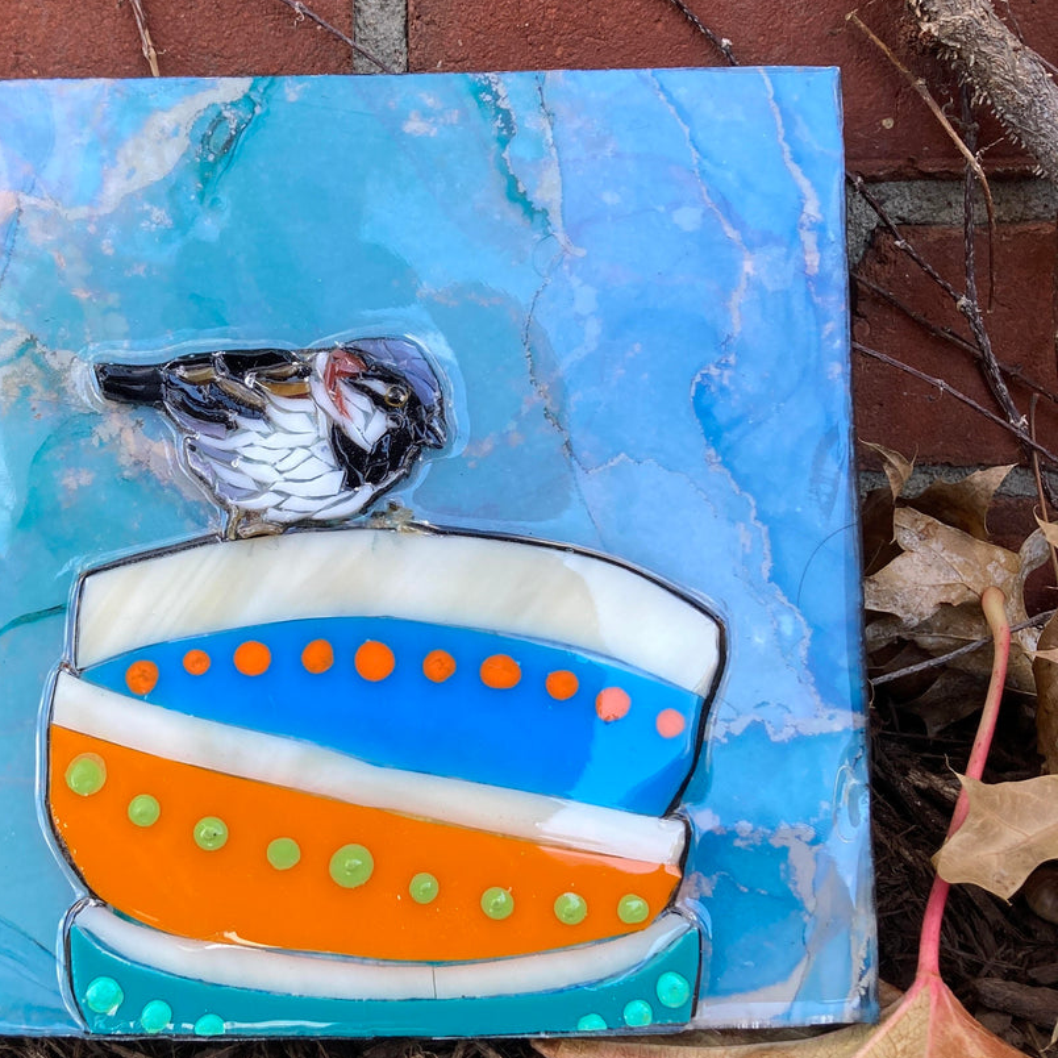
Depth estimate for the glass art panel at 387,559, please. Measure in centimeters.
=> ~31.3 centimeters.
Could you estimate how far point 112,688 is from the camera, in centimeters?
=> ~31.2 centimeters.
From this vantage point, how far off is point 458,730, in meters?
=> ~0.311 meters.
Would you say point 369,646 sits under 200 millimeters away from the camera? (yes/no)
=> No.
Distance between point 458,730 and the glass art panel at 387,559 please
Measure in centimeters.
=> ~3.8 centimeters.
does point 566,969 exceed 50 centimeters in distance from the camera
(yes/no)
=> No.
